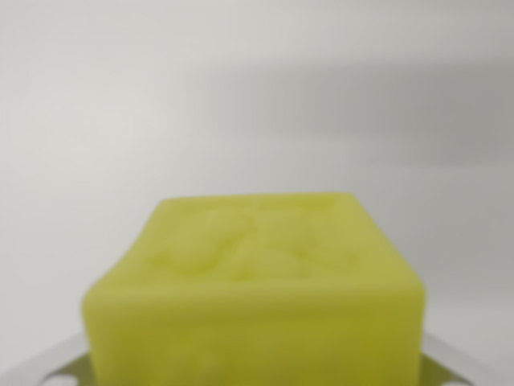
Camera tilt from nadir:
16 degrees
